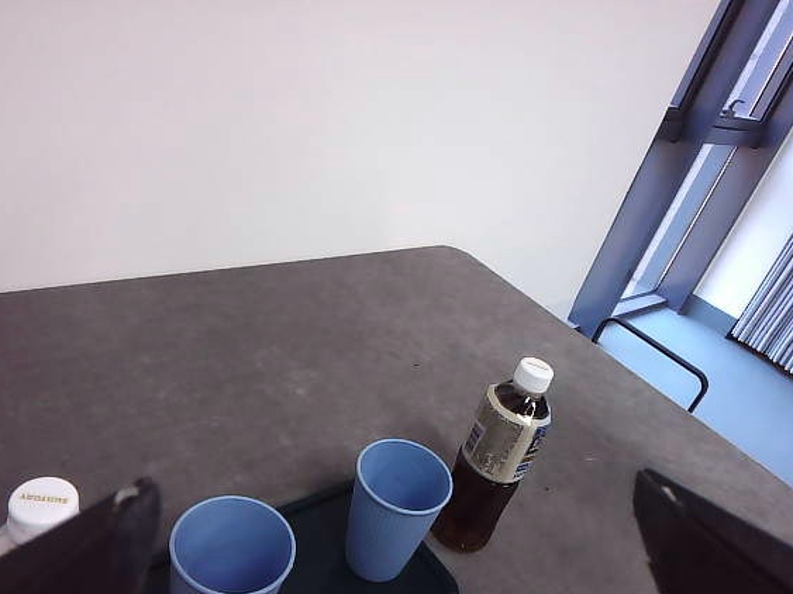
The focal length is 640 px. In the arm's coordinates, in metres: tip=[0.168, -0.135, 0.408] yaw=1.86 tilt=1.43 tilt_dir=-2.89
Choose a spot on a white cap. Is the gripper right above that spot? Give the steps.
White cap: at (44, 504)
Going straight down, the gripper lands: below the image
Offset right in the image: about -0.132 m
Offset up in the image: about 0.136 m
Image right, in the arm's axes = (cos(yaw), sin(yaw)) = (cos(1.86), sin(1.86)) = (-0.285, 0.958)
Image up, in the arm's axes = (-sin(yaw), cos(yaw)) = (-0.958, -0.285)
Move = offset right * image right + offset up * image up = -0.132 * (-0.285, 0.958) + 0.136 * (-0.958, -0.285) = (-0.093, -0.165) m
New position = tip + move = (0.168, -0.135) + (-0.093, -0.165) = (0.075, -0.300) m
Distance to move = sqrt((-0.093)^2 + (-0.165)^2) = 0.189 m
Lined up (within 0.02 m)? 0.189 >= 0.02, so no
